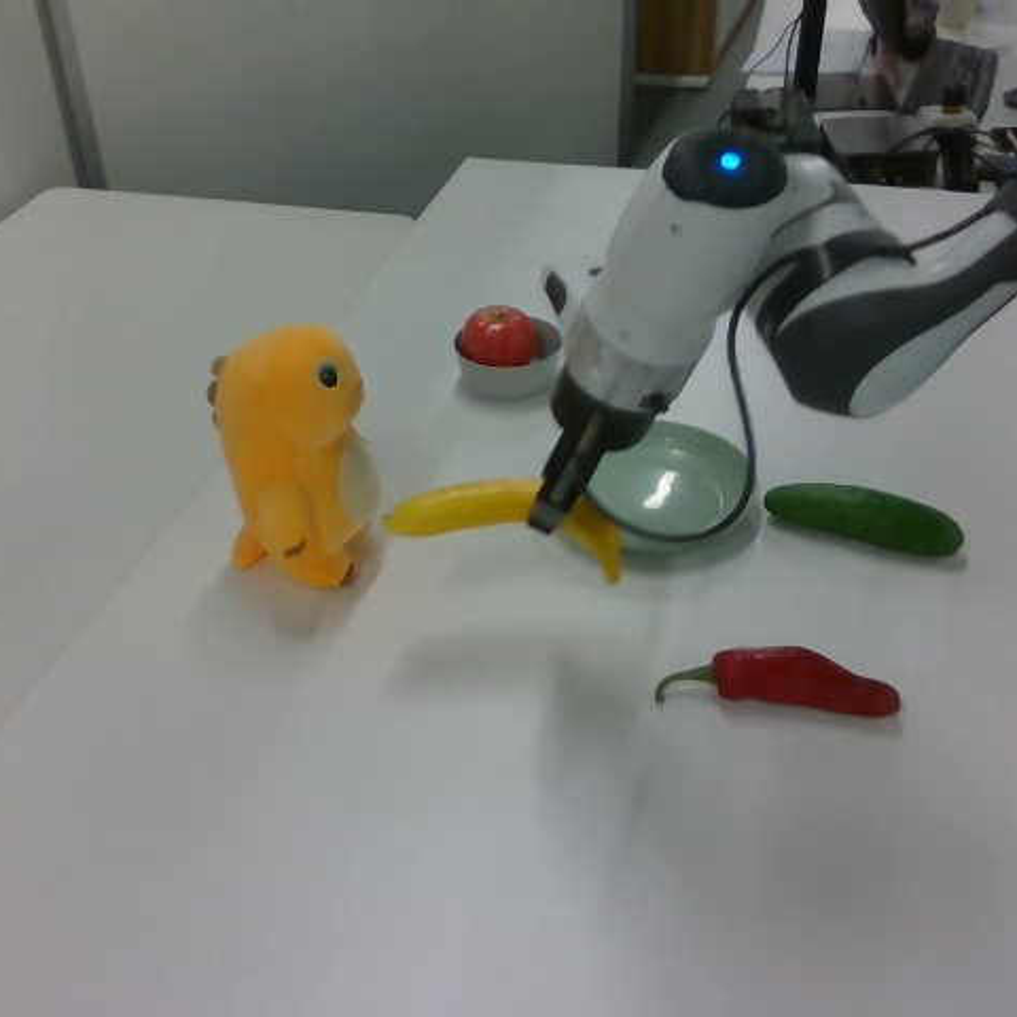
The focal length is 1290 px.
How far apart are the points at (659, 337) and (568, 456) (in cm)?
14.0
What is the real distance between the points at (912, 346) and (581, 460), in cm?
24.4
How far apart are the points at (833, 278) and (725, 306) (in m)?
0.064
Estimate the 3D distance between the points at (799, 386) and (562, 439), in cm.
19.8
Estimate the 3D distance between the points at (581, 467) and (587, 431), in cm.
3.4
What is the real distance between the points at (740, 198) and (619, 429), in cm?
20.1
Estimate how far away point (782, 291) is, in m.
0.787
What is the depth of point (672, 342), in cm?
81.1
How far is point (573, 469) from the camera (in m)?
0.922
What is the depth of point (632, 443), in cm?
90.8
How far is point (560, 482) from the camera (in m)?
0.920
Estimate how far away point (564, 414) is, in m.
0.902
